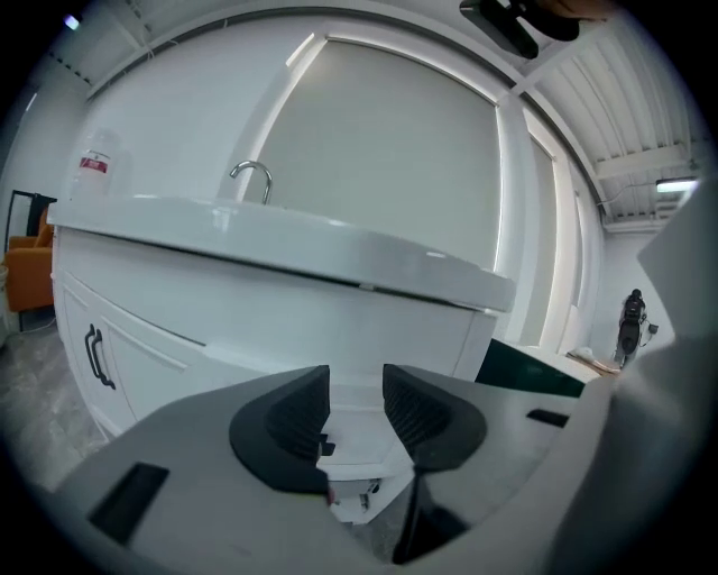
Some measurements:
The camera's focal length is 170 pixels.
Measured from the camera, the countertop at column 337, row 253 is 13.4 cm away.
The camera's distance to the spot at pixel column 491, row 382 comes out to 29.1 cm.
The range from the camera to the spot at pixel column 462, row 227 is 87.7 cm.
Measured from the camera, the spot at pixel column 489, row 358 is 31.0 cm away.
